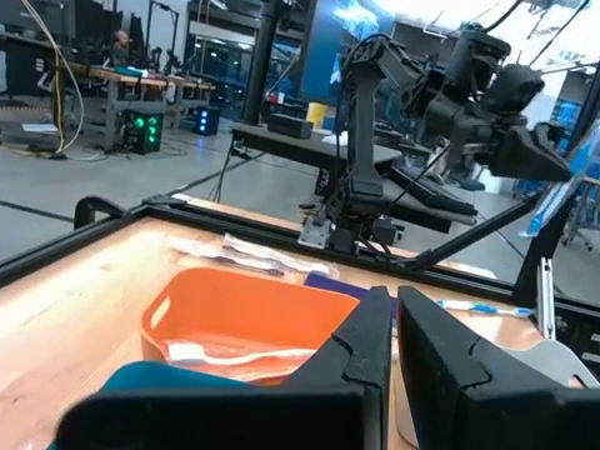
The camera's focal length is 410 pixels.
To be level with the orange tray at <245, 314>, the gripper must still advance 0.280 m.
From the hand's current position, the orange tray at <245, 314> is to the left.
